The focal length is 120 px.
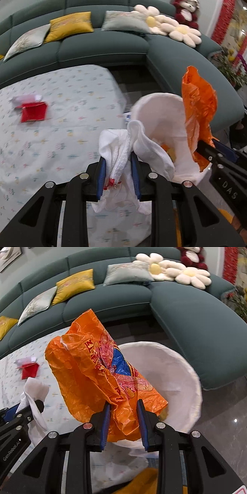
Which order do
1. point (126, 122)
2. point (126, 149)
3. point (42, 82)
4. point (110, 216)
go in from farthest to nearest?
point (42, 82), point (126, 122), point (110, 216), point (126, 149)

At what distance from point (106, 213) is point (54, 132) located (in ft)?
0.715

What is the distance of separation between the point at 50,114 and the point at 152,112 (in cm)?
30.4

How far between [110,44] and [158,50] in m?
0.351

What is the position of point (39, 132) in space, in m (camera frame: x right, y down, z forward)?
(-0.214, 0.022, 0.242)

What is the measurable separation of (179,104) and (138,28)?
861mm

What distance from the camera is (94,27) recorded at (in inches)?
34.89

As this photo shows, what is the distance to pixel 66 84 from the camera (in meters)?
0.340

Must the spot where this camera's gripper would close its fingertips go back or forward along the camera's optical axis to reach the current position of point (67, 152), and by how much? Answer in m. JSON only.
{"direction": "forward", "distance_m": 0.099}

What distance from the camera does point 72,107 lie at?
293 millimetres

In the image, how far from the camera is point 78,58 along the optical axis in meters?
0.689

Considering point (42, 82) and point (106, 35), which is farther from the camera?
point (106, 35)

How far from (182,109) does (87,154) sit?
0.312 m

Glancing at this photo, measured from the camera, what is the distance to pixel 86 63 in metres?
0.744

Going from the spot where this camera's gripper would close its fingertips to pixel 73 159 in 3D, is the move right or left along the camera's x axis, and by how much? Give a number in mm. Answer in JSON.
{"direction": "left", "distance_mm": 99}

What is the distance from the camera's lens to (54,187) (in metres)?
0.059

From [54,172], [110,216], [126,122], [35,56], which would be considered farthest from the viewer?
[35,56]

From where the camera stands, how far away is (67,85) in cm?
33.9

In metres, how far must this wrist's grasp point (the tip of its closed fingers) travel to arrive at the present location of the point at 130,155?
0.020

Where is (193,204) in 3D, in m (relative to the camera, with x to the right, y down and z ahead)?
(0.041, 0.046, 0.046)

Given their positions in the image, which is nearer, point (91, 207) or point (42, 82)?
point (91, 207)

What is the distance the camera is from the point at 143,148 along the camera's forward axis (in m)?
0.103

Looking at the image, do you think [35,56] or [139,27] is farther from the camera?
[139,27]

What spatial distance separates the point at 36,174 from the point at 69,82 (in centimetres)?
29.9

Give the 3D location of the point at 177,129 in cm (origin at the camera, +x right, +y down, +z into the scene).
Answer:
(20.3, 2.3, 40.2)

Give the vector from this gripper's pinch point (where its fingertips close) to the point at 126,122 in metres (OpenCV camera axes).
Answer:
(0.012, -0.036, 0.157)

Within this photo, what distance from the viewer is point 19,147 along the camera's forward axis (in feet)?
0.682
